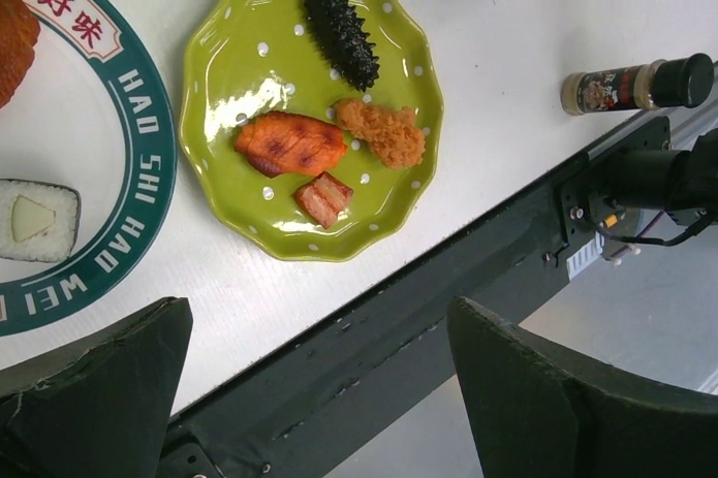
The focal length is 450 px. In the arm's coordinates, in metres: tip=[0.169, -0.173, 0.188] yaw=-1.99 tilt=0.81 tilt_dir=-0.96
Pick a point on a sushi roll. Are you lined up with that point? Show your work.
Sushi roll: at (31, 219)
Going straight down, the gripper lands at: (195, 233)
Offset right in the picture ≈ -0.089 m
Offset up in the picture ≈ 0.018 m
Picture right, in the arm's axes = (cos(yaw), sin(yaw)) = (cos(-1.99), sin(-1.99)) = (-0.407, -0.913)
Picture up, in the arm's axes = (-sin(yaw), cos(yaw)) = (0.913, -0.407)
Move = offset right × picture right + offset up × picture up = -0.089 × (-0.407, -0.913) + 0.018 × (0.913, -0.407) = (0.053, 0.074) m
Goal = tip + move = (0.169, -0.173) + (0.053, 0.074) = (0.222, -0.099) m
Distance to move = √(0.053² + 0.074²) = 0.091 m
Lined up (within 0.02 m)? 0.091 ≥ 0.02, so no
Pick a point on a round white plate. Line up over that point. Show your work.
Round white plate: at (141, 155)
Going straight down, the gripper lands at: (195, 233)
Offset right in the picture ≈ -0.032 m
Offset up in the picture ≈ 0.050 m
Picture right, in the arm's axes = (cos(yaw), sin(yaw)) = (cos(-1.99), sin(-1.99)) = (-0.407, -0.913)
Picture up, in the arm's axes = (-sin(yaw), cos(yaw)) = (0.913, -0.407)
Move = offset right × picture right + offset up × picture up = -0.032 × (-0.407, -0.913) + 0.050 × (0.913, -0.407) = (0.059, 0.009) m
Goal = tip + move = (0.169, -0.173) + (0.059, 0.009) = (0.228, -0.164) m
Distance to move = √(0.059² + 0.009²) = 0.060 m
Already lined up (within 0.02 m)? 0.060 ≥ 0.02, so no
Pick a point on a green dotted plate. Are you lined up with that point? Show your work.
Green dotted plate: at (229, 84)
Going straight down, the gripper lands at: (195, 233)
Offset right in the picture ≈ 0.023 m
Offset up in the picture ≈ 0.093 m
Picture right, in the arm's axes = (cos(yaw), sin(yaw)) = (cos(-1.99), sin(-1.99)) = (-0.407, -0.913)
Picture up, in the arm's axes = (-sin(yaw), cos(yaw)) = (0.913, -0.407)
Move = offset right × picture right + offset up × picture up = 0.023 × (-0.407, -0.913) + 0.093 × (0.913, -0.407) = (0.076, -0.059) m
Goal = tip + move = (0.169, -0.173) + (0.076, -0.059) = (0.245, -0.232) m
Distance to move = √(0.076² + (-0.059)²) = 0.096 m
Lined up (within 0.02 m)? 0.096 ≥ 0.02, so no
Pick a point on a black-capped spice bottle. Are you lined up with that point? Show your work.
Black-capped spice bottle: at (636, 87)
Going straight down, the gripper lands at: (195, 233)
Offset right in the picture ≈ 0.355 m
Offset up in the picture ≈ 0.109 m
Picture right, in the arm's axes = (cos(yaw), sin(yaw)) = (cos(-1.99), sin(-1.99)) = (-0.407, -0.913)
Picture up, in the arm's axes = (-sin(yaw), cos(yaw)) = (0.913, -0.407)
Move = offset right × picture right + offset up × picture up = 0.355 × (-0.407, -0.913) + 0.109 × (0.913, -0.407) = (-0.045, -0.368) m
Goal = tip + move = (0.169, -0.173) + (-0.045, -0.368) = (0.124, -0.541) m
Distance to move = √((-0.045)² + (-0.368)²) = 0.371 m
Lined up (within 0.02 m)? 0.371 ≥ 0.02, so no
